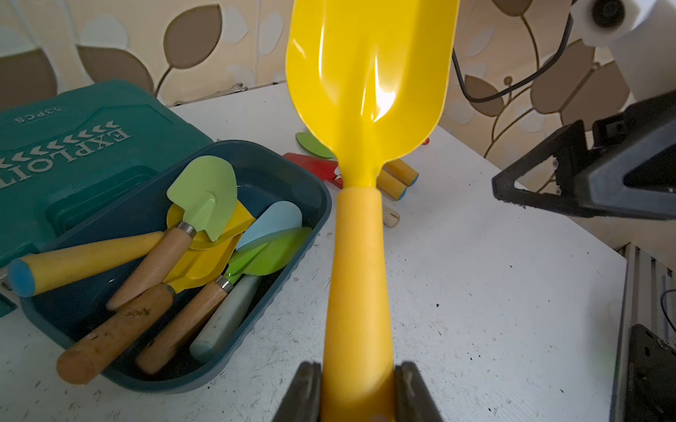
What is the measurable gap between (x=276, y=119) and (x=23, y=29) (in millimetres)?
303

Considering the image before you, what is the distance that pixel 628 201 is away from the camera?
11.4 cm

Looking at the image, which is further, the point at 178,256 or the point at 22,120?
the point at 22,120

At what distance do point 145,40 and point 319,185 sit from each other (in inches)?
13.30

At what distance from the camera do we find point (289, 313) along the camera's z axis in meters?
0.307

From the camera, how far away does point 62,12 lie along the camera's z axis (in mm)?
365

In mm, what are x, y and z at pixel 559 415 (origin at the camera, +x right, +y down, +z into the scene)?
(245, 211, 292)

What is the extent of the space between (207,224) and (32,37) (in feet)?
0.987

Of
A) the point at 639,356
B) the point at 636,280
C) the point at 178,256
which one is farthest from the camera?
the point at 636,280

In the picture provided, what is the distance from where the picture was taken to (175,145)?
348mm

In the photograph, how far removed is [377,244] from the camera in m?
0.103

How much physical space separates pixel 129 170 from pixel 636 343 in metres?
0.670

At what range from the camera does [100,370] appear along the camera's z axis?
0.178m

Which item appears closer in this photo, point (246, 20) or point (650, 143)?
point (650, 143)

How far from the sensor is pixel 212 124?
48.2 centimetres

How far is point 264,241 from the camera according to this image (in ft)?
1.043

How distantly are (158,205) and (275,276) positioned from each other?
13.6 centimetres

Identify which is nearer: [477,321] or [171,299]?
[171,299]

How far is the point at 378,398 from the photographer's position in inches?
2.79

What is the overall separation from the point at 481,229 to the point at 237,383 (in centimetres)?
39.9

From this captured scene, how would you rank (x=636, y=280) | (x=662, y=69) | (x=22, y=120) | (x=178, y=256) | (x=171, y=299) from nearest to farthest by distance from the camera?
(x=662, y=69), (x=171, y=299), (x=178, y=256), (x=22, y=120), (x=636, y=280)

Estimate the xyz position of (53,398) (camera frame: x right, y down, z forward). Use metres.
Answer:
(-0.215, 0.134, 0.230)

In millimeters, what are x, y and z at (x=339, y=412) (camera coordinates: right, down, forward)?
(1, 46, 68)
